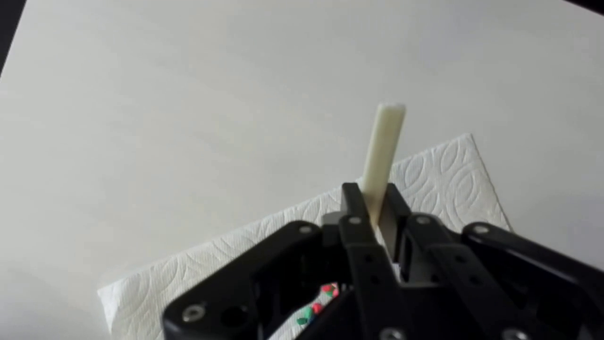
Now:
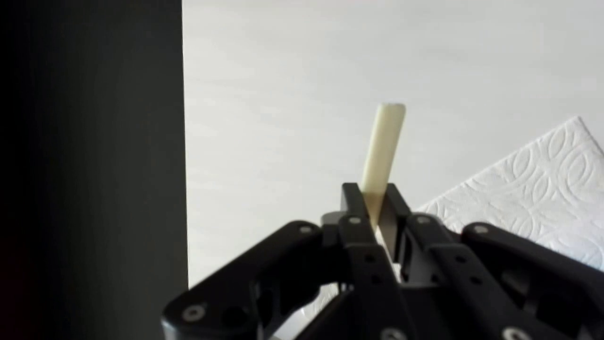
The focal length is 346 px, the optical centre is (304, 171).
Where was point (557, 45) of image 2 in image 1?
[459, 57]
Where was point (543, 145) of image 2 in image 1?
[436, 156]
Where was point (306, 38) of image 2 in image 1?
out of view
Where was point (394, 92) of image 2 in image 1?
[298, 62]
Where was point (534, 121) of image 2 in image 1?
[431, 129]
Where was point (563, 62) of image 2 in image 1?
[462, 75]
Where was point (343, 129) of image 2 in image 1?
[232, 89]
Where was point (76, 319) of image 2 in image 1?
out of view
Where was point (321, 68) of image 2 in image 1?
[223, 13]
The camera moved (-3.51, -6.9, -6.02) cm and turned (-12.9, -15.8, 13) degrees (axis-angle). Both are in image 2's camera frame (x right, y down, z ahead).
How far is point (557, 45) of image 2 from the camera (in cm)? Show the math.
Same point in image 1: (459, 57)
Lens distortion: small
Corrected for the turn = (459, 57) rotated by (12.9, 15.8, -13) degrees = (573, -130)
Parallax in y = -130 − 45 = -175 px
Pixels from centre = -130 − 171 = -301 px
Depth = (focal length × move down − pixels from centre × move ahead) / parallax = (346 × (-6.9) − (-301) × (-6.02)) / (-175) = (-2387.4 − 1812.02) / (-175) = -4199.42 / (-175) = 24.0 cm
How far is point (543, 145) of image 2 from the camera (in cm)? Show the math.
Same point in image 1: (436, 156)
Lens distortion: small
Corrected for the turn = (436, 156) rotated by (12.9, 15.8, -13) degrees = (553, 17)
Parallax in y = 17 − 145 = -128 px
Pixels from centre = 17 − 171 = -154 px
Depth = (focal length × move down − pixels from centre × move ahead) / parallax = (346 × (-6.9) − (-154) × (-6.02)) / (-128) = (-2387.4 − 927.08) / (-128) = -3314.48 / (-128) = 25.9 cm
